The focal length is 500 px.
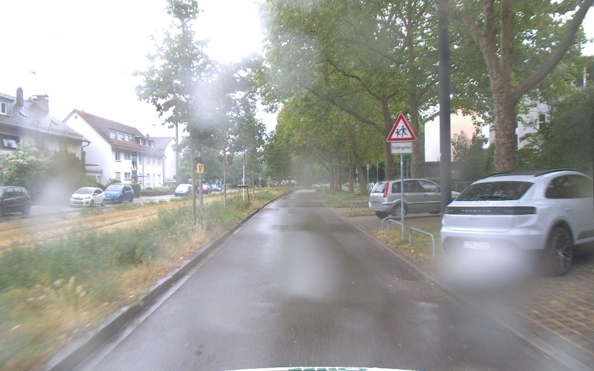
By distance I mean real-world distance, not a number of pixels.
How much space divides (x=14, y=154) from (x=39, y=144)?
8.23ft

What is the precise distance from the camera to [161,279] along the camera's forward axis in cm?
746

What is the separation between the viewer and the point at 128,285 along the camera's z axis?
6.51 meters

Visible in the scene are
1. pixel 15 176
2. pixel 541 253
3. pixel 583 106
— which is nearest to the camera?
pixel 541 253

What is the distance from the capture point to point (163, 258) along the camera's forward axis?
8855 mm

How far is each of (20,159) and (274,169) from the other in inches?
1090

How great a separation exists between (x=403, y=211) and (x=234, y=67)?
29.1 feet

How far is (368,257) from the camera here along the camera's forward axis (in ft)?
35.6

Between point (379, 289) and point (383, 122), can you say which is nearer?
point (379, 289)

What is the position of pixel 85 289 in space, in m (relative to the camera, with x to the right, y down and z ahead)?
(-2.47, 1.16, 5.70)

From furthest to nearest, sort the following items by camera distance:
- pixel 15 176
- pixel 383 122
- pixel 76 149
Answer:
pixel 76 149 → pixel 15 176 → pixel 383 122

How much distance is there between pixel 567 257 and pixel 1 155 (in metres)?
44.7

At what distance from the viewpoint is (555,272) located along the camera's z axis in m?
7.88

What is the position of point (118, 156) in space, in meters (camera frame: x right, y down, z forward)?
(-24.97, -3.37, 68.10)

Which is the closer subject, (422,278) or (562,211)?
(562,211)

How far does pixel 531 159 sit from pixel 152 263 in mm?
18141

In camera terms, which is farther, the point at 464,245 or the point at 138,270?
the point at 464,245

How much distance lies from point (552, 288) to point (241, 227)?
1204cm

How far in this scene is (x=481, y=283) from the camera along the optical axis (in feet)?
25.4

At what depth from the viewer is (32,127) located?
45487 mm

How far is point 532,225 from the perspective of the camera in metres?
7.70

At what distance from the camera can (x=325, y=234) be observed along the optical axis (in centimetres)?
1432

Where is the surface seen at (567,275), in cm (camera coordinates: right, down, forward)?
(419, 139, 787)
